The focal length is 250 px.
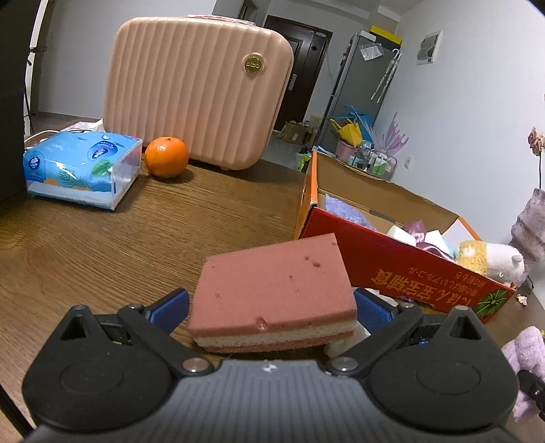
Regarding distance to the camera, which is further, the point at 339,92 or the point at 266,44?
the point at 339,92

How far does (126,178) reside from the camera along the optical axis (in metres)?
0.265

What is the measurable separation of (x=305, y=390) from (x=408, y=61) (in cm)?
284.1

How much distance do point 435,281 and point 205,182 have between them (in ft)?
1.075

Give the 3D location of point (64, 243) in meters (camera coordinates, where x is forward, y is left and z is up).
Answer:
(0.182, 0.195, -0.014)

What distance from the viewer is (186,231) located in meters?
0.255

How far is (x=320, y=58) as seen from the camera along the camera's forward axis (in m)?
3.706

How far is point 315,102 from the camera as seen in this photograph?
4161 mm

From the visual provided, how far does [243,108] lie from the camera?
0.337 metres

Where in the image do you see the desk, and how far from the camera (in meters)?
(102,256), 0.190 meters

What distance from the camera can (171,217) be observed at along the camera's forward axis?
26.6 centimetres

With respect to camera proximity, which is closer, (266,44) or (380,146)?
(266,44)

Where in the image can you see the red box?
(392,262)

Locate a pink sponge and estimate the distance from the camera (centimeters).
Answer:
[276, 290], 14.6 centimeters

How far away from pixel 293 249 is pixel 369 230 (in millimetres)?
88

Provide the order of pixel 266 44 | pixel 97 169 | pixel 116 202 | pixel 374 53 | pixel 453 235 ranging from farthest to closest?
pixel 374 53 → pixel 453 235 → pixel 266 44 → pixel 116 202 → pixel 97 169

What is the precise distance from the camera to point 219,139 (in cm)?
36.5

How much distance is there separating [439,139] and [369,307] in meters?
1.623

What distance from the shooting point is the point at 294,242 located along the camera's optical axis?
177mm

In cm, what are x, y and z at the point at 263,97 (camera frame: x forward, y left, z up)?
(32.6, 1.1, 18.3)
